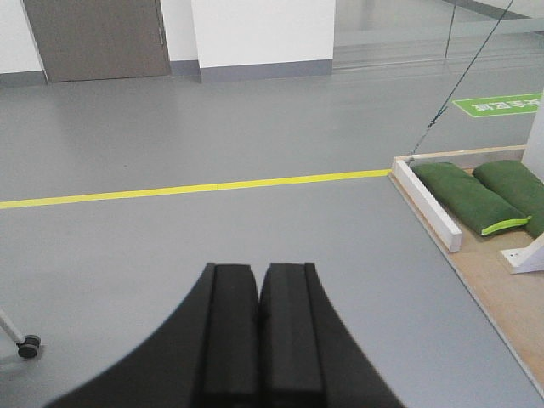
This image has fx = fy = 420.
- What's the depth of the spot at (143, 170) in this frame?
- Around 1.99 meters.
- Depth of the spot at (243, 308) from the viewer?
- Around 0.12 meters.
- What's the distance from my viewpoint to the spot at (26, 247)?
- Around 1.54 meters.
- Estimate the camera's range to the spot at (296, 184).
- Around 1.81 meters.
